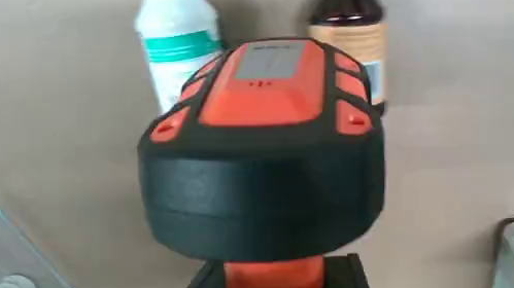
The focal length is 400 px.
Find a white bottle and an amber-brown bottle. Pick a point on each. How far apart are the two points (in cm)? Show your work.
White bottle: at (176, 28), depth ~ 21.7 cm
Amber-brown bottle: at (345, 21), depth ~ 21.6 cm
Difference in the image plane ~ 9.2 cm
Depth difference = 21.7 - 21.6 = 0.1 cm
Distance = sqrt(difference in the image plane**2 + depth difference**2) = sqrt(9.2**2 + 0.1**2) = 9.2 cm
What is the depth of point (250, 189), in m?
0.076
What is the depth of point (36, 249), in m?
0.344
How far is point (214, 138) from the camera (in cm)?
8.3
